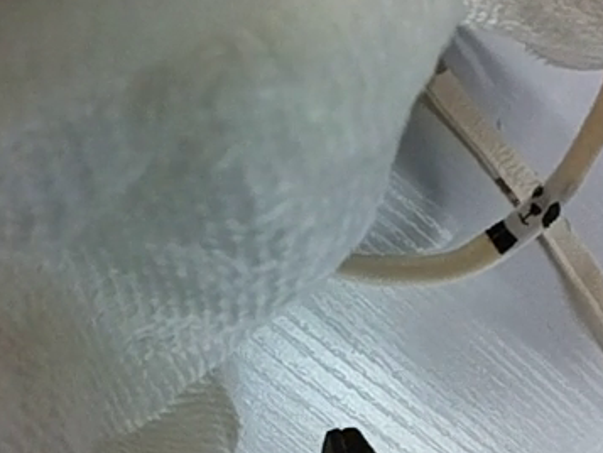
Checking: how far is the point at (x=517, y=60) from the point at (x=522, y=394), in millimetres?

111

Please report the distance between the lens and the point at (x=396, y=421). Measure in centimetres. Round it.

16

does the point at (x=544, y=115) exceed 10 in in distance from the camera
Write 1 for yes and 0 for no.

0

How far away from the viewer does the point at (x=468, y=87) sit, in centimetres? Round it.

18

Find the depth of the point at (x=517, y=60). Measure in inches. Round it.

7

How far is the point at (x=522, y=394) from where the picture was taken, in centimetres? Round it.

17

